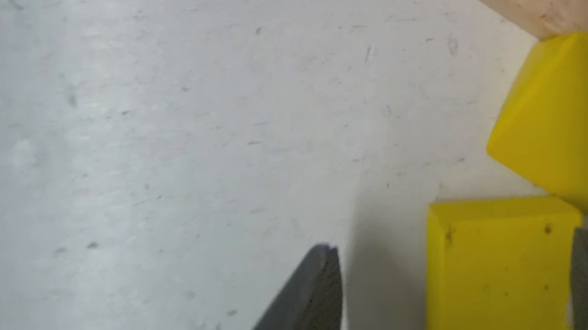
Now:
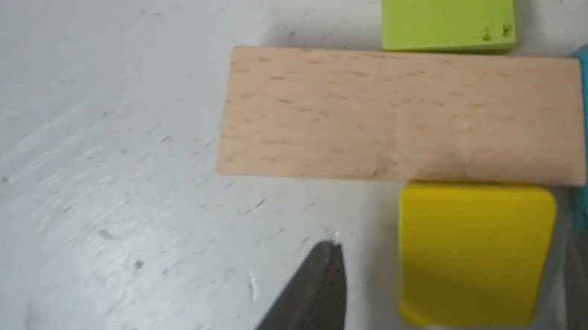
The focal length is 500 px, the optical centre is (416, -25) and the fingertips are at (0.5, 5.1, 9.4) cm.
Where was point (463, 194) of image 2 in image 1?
out of view
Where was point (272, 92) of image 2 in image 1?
out of view
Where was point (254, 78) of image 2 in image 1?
out of view
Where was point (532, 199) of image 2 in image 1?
out of view
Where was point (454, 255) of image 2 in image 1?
[579, 114]
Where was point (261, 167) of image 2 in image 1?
out of view
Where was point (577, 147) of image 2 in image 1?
out of view
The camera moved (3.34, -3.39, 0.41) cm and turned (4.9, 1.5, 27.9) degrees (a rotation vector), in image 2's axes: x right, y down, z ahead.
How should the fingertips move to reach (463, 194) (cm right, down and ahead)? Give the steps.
Same point in image 1: out of view, so can't triangulate
Estimated depth ≈ 8.9 cm
Right of the camera ≈ 0.8 cm
Down from the camera ≈ 3.6 cm
From the fingertips = (right, down, depth) - fingertips = (0.8, 3.6, 8.9) - (0.5, 5.1, 9.4) = (0.3, -1.5, -0.5) cm
Would closing now pinch that exact spot? maybe
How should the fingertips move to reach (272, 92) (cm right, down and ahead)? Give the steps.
Same point in image 1: out of view, so can't triangulate
Estimated depth ≈ 9.9 cm
Right of the camera = (x - centre x) * depth / focal length = (272 - 416) * 9.9 / 500 = -2.9 cm
Down from the camera = (y - centre y) * depth / focal length = (92 - (-25)) * 9.9 / 500 = 2.3 cm
From the fingertips = (right, down, depth) - fingertips = (-2.9, 2.3, 9.9) - (0.5, 5.1, 9.4) = (-3.4, -2.8, 0.5) cm
Would closing now pinch that exact spot? no
